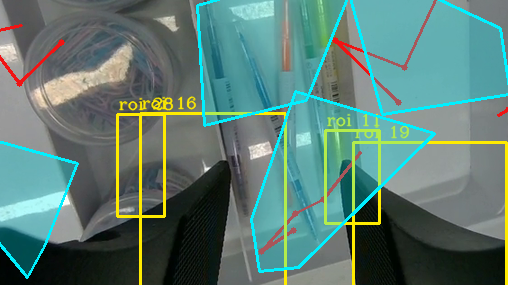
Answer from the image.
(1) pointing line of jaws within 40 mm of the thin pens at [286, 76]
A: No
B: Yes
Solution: B
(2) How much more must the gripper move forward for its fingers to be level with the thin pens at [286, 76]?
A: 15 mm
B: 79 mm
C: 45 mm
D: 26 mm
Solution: B
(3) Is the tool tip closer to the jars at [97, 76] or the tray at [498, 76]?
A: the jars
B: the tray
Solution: A
